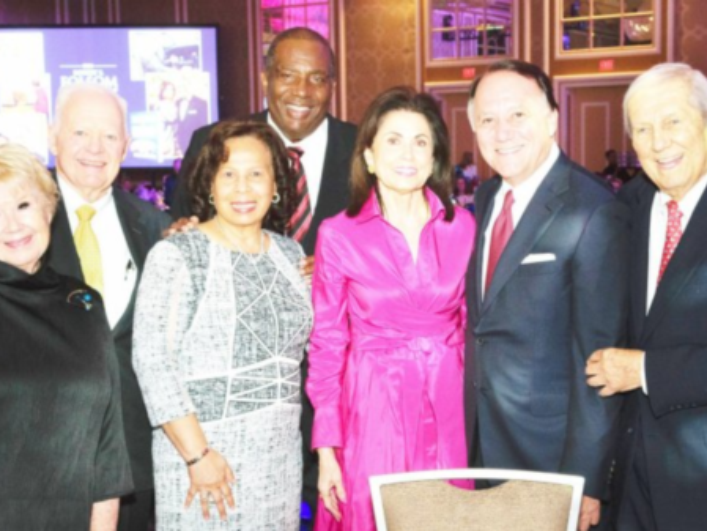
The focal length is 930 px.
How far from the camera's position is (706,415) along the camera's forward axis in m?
2.32

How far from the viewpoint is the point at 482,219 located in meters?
2.60

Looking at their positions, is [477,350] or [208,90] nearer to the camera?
[477,350]

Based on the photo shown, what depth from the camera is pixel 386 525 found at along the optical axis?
2.03 m

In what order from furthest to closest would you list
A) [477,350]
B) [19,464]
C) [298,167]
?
[298,167] > [477,350] > [19,464]

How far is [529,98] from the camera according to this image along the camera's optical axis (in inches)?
97.4

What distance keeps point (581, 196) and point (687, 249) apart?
289 mm

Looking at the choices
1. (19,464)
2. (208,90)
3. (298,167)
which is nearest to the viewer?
(19,464)

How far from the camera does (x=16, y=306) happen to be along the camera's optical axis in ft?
6.83

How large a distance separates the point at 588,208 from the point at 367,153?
0.63 metres

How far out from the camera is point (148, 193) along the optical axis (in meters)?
9.68

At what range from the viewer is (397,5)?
14.0 metres

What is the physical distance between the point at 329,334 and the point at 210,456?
0.45 meters

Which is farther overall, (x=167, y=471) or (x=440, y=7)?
(x=440, y=7)

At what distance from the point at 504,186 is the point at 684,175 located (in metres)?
0.48

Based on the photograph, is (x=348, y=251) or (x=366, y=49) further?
(x=366, y=49)

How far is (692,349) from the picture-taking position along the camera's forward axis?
225 centimetres

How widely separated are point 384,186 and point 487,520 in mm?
985

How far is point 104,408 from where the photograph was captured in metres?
2.18

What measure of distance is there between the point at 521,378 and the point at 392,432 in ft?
1.24

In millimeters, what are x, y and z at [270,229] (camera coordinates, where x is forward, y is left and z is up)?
(2732, 245, 107)

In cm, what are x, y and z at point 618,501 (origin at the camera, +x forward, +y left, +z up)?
(249, -71, -63)

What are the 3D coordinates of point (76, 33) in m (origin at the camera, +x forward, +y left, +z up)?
(13.46, 4.02, 3.36)
